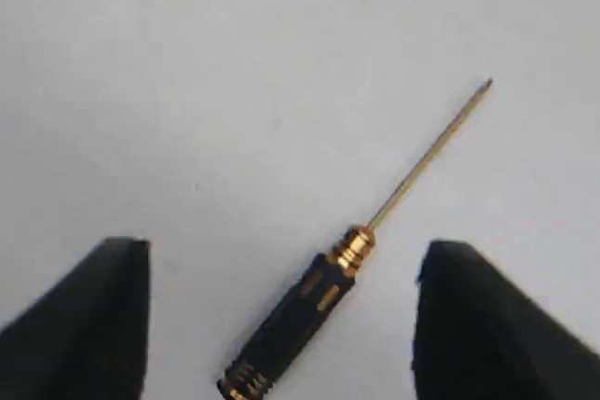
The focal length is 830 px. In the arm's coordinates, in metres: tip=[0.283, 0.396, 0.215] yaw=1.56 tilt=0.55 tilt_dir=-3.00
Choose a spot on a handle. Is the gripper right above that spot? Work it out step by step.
Handle: at (294, 325)
Spot straight below the gripper: (323, 274)
Offset right in the image ≈ -0.011 m
Offset up in the image ≈ -0.021 m
Image right, in the arm's axes = (cos(yaw), sin(yaw)) = (cos(1.56), sin(1.56)) = (0.011, 1.000)
Image up, in the arm's axes = (-sin(yaw), cos(yaw)) = (-1.000, 0.011)
Move = offset right * image right + offset up * image up = -0.011 * (0.011, 1.000) + (-0.021) * (-1.000, 0.011) = (0.021, -0.011) m
Goal = tip + move = (0.283, 0.396) + (0.021, -0.011) = (0.304, 0.385) m
Distance to move = sqrt(0.021^2 + (-0.011)^2) = 0.024 m
Lined up (within 0.02 m)? 0.024 >= 0.02, so no
